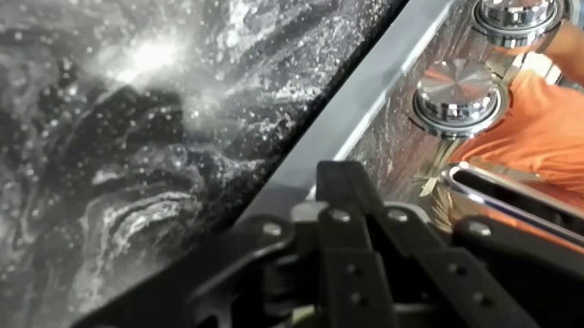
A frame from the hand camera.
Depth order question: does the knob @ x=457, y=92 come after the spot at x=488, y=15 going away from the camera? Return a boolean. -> False
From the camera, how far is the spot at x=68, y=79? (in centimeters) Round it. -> 12 cm.
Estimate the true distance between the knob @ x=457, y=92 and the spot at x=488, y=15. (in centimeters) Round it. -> 5 cm.
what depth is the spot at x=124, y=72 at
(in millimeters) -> 133 mm.
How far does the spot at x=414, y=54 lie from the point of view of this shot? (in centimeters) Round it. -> 21 cm.
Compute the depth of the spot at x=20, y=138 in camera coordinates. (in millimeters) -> 115 mm.
